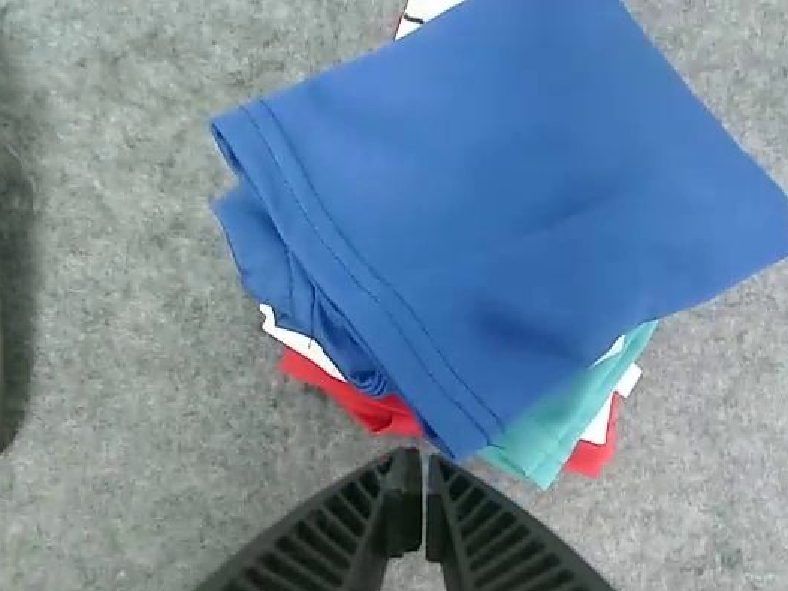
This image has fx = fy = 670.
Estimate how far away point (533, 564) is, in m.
0.099
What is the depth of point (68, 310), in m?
0.264
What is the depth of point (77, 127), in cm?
26.5
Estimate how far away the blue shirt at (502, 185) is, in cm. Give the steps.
True size: about 17.0 cm
Endpoints: (284, 325), (677, 75)
Size in the image = sqrt((677 - 284)^2 + (325 - 75)^2) = 466 px
Depth = focal length * true size / size in the image = 670 * 17.0 / 466 = 24.4 cm
